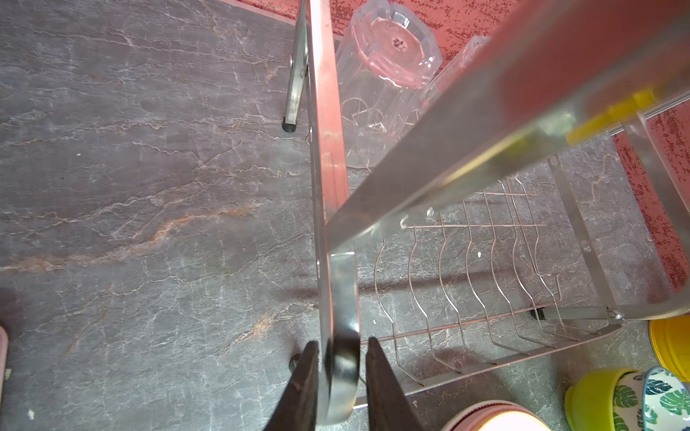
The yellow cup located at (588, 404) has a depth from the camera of 25.8 centimetres.
